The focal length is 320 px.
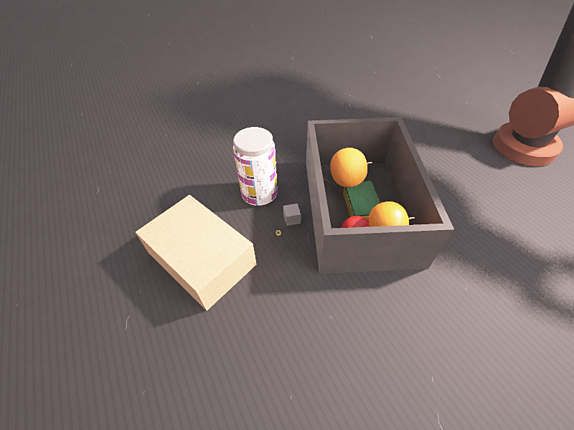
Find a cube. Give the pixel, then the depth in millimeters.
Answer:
(292, 214), 624 millimeters

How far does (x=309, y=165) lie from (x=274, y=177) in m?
0.085

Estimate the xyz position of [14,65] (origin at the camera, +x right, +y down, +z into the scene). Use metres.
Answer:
(-0.964, -0.530, 1.117)

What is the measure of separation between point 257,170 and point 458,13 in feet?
4.416

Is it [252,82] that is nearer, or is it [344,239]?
[344,239]

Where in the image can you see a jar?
(255,165)

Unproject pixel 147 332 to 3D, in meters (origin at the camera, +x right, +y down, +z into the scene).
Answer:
(-0.226, 0.191, 0.511)

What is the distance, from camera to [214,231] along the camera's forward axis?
21.70 inches

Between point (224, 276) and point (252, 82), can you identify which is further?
point (252, 82)

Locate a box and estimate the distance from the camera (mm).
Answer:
[198, 250], 526 mm

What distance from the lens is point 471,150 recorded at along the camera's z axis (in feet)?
2.577

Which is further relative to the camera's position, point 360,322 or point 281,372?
point 360,322

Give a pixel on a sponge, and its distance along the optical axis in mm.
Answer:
[361, 199], 641 mm

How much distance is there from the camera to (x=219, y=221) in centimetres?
56.5

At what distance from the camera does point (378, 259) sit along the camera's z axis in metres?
0.545

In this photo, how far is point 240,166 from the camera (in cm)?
60.0

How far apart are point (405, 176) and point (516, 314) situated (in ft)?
0.991

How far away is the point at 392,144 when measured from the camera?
69.6 centimetres

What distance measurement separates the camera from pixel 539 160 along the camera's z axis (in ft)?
2.381

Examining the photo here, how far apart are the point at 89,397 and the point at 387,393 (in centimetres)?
42.8

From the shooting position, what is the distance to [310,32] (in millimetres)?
1257
